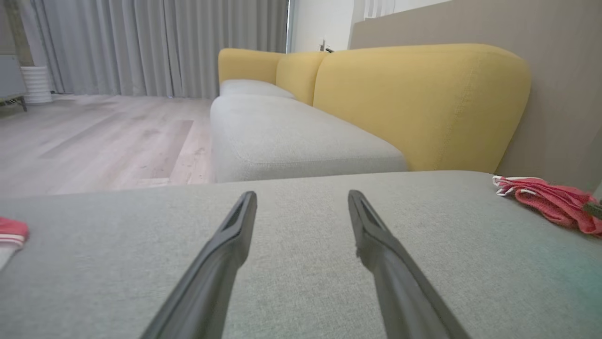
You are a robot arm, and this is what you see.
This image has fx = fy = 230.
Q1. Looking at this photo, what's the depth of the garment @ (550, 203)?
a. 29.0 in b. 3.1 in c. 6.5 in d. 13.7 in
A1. d

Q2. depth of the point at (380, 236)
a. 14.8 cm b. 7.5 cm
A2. b

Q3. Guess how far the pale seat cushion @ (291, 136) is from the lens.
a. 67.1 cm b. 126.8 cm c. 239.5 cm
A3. a

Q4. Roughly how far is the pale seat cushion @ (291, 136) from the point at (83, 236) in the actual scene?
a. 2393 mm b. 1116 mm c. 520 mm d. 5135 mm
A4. c

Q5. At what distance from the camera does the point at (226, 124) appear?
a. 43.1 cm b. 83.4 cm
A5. b

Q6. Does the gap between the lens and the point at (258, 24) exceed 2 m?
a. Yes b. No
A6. a

